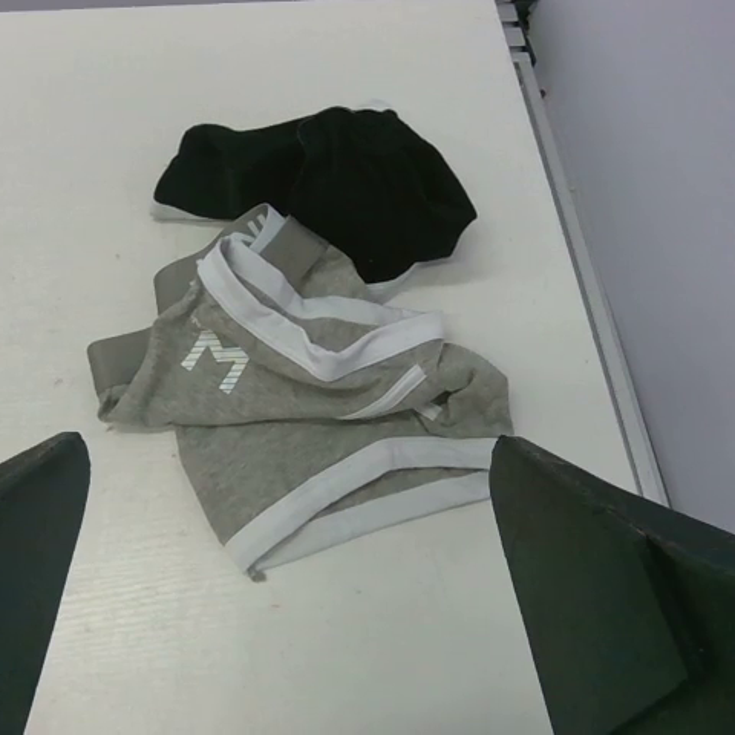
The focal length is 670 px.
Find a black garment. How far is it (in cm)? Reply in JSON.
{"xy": [340, 167], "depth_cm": 39.3}
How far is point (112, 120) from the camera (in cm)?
49.5
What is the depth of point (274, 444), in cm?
38.6
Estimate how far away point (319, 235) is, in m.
0.410
